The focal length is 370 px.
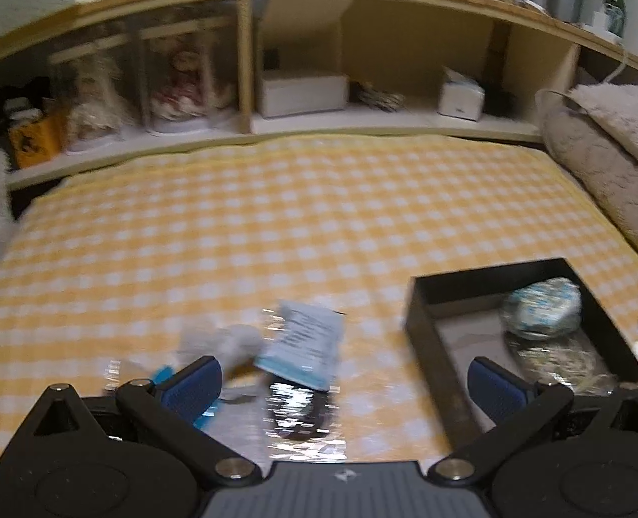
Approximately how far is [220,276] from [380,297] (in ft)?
0.595

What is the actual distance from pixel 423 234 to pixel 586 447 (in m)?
0.446

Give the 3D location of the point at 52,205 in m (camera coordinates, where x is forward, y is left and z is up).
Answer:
(0.502, 0.446, 0.093)

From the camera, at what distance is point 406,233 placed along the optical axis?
0.485 m

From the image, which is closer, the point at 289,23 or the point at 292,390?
the point at 292,390

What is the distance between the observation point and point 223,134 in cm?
63.6

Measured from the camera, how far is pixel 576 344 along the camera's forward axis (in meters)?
0.320

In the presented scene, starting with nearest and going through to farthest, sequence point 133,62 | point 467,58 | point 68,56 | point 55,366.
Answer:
point 55,366 < point 68,56 < point 133,62 < point 467,58

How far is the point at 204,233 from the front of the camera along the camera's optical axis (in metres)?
0.465

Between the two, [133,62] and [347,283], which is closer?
[347,283]

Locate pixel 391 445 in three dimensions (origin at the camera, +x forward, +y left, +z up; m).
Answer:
(0.284, -0.060, -0.158)

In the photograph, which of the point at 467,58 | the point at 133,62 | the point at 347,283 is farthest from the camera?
the point at 467,58

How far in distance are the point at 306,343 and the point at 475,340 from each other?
0.586 feet

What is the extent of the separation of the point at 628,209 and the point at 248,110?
704 millimetres

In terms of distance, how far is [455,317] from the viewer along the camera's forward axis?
38.6 cm

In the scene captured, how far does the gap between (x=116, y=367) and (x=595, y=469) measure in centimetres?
37.3

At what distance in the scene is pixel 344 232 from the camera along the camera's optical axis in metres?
0.482

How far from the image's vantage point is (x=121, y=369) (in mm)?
315

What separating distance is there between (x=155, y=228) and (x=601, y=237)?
70.2 centimetres

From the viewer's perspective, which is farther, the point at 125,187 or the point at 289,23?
the point at 289,23

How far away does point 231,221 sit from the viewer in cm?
48.6

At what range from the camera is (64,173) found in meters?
0.586

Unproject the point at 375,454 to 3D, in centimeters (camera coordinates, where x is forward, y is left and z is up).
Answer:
(27.8, -4.5, -16.3)
